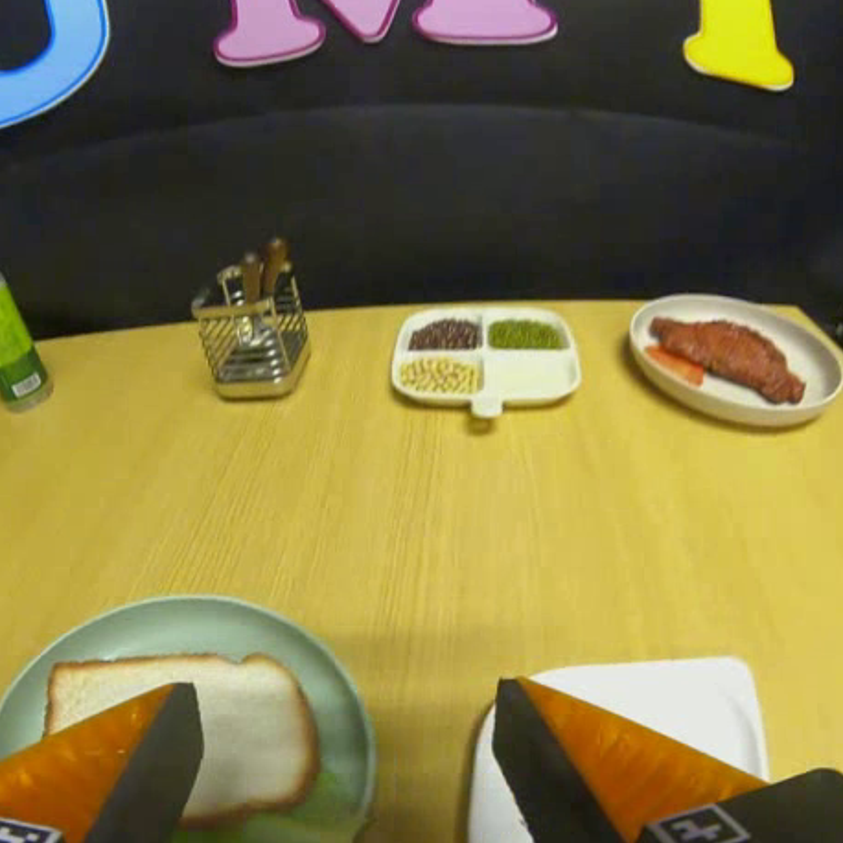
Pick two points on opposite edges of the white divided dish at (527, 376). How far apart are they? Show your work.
Real size ≈ 15.9 cm
Edges: (392, 362), (578, 362)
Size in the image = 578 - 392 = 186 px
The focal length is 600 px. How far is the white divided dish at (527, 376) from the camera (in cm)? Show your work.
Distance = focal length · real size / size in the image = 600 · 15.9 / 186 = 51.3 cm
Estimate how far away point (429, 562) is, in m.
0.353
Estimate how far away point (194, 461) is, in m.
0.473
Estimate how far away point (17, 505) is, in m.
0.458
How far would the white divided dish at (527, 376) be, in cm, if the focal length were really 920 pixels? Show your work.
Distance = focal length · real size / size in the image = 920 · 15.9 / 186 = 78.6 cm
